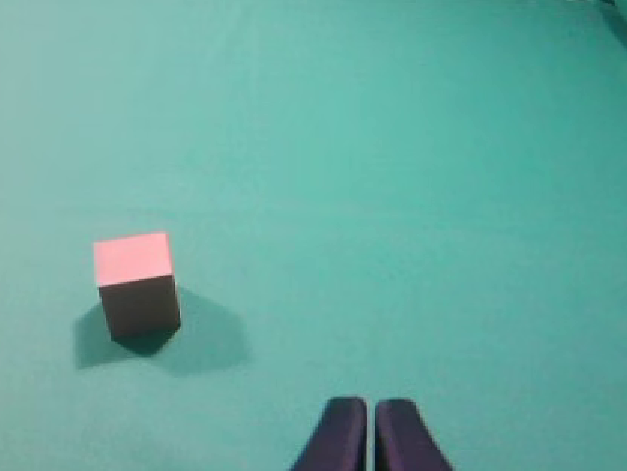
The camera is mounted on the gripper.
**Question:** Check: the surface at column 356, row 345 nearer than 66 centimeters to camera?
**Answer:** yes

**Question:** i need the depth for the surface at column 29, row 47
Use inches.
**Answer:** It's roughly 22.5 inches from the lens.

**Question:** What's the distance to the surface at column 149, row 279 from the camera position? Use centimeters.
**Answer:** About 31.1 centimeters from the camera.

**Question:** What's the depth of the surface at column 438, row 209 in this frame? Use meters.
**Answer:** It's roughly 0.394 meters from the lens.

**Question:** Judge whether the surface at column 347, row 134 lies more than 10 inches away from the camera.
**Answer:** yes

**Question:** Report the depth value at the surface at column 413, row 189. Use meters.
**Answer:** Depth: 0.411 meters.

